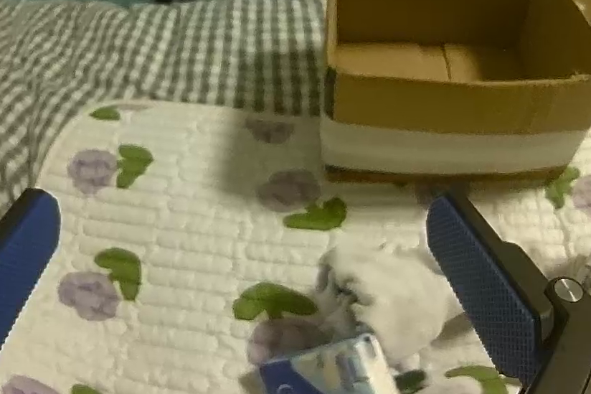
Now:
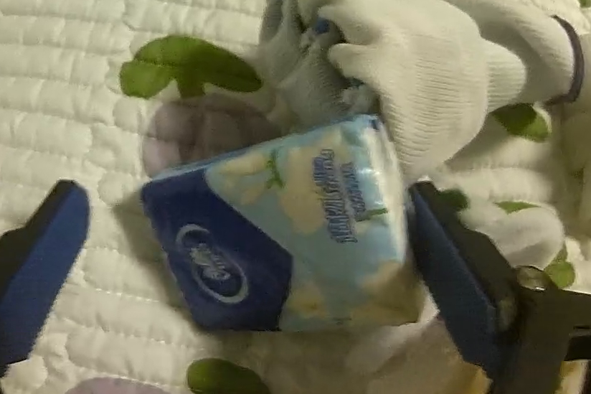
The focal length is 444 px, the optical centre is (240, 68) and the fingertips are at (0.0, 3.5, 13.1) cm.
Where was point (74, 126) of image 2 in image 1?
[207, 337]
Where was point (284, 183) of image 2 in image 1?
[323, 365]
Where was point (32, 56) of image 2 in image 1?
[177, 295]
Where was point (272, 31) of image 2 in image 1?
[322, 288]
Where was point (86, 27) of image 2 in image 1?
[209, 278]
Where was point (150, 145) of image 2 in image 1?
[251, 346]
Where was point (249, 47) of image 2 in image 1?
[309, 288]
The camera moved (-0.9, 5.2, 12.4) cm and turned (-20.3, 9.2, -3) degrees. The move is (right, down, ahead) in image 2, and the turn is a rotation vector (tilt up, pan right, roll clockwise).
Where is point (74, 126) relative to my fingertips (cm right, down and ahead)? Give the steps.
Same point in image 1: (207, 337)
Lens distortion: significant, but it mostly cancels in the depth
Corrected for the turn = (207, 337) rotated by (20.3, -9.2, 3) degrees = (134, 154)
Parallax in x = 134 - 74 = 60 px
Pixels from centre = 134 - 240 = -106 px
Depth = (focal length * move right - pixels from centre * move ahead) / parallax = (444 * (-0.9) - (-106) * 12.4) / 60 = (-399.6 - (-1314.4)) / 60 = 914.8 / 60 = 15.2 cm
Right of the camera: about -6.0 cm
Down from the camera: about 2.1 cm
From the fingertips = (right, down, depth) - fingertips = (-6.0, 2.1, 15.2) - (0.0, 3.5, 13.1) = (-6.0, -1.4, 2.1) cm
Would closing now pinch that exact spot? no
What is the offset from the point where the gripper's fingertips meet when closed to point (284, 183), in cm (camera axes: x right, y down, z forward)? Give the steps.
Same point in image 1: (323, 365)
Lens distortion: too large to triangulate
Depth: about 9.7 cm
Right of the camera = (x - centre x) * depth / focal length = (284 - 240) * 9.7 / 444 = 1.0 cm
Down from the camera = (y - centre y) * depth / focal length = (183 - 68) * 9.7 / 444 = 2.5 cm
From the fingertips = (right, down, depth) - fingertips = (1.0, 2.5, 9.7) - (0.0, 3.5, 13.1) = (1.0, -1.0, -3.4) cm
Would closing now pinch that exact spot? maybe
